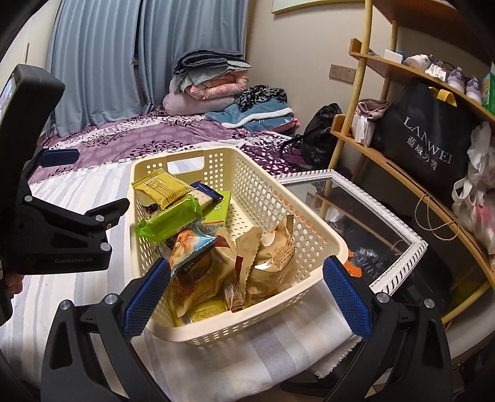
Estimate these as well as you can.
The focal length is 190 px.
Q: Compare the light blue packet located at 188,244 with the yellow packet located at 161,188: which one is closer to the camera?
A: The light blue packet.
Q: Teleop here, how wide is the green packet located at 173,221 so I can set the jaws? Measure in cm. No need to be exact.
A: Approximately 3 cm.
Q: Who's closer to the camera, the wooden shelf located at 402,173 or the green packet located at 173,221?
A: The green packet.
